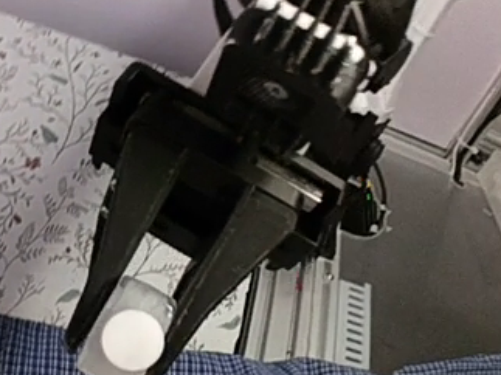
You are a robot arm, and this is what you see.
breadth of the white cap near x=132, y=338 = 1.5 cm
